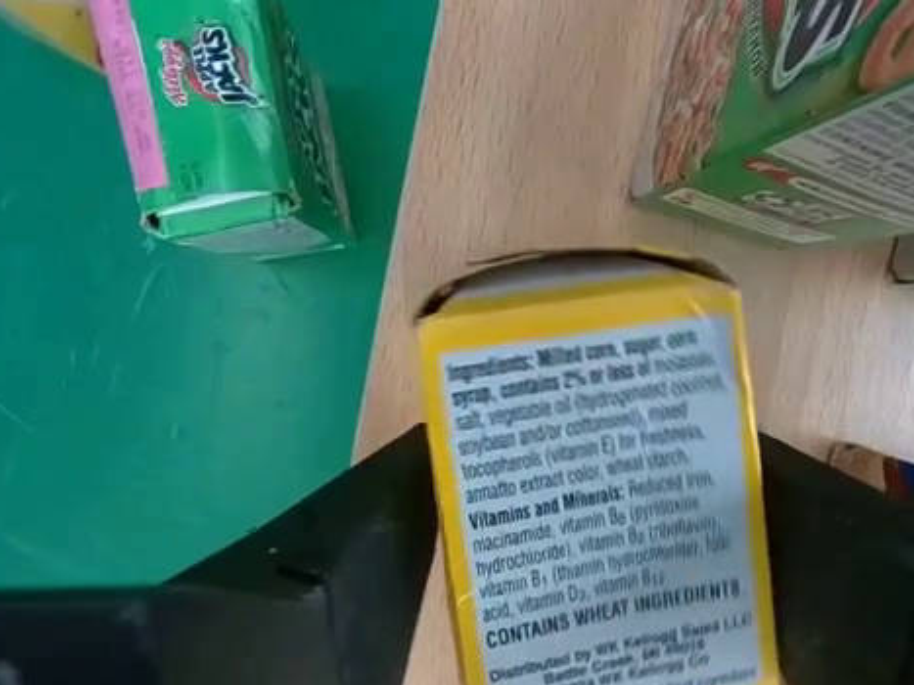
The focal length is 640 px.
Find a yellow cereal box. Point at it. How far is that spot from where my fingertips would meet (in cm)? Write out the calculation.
Where the fingertips would meet: at (596, 456), depth ~ 10.9 cm
Yellow cereal box: at (586, 488), depth ~ 7.9 cm
Forward = object depth - fingertip depth = 7.9 - 10.9 = -3.0 cm
Right of the fingertips ~ -0.4 cm
Down from the fingertips ~ -0.1 cm
Distance = sqrt(forward**2 + right**2 + down**2) = sqrt((-3.0)**2 + (-0.4)**2 + (-0.1)**2) = 3.0 cm
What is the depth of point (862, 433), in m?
0.168
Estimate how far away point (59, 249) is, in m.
0.264
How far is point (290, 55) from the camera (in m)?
0.194
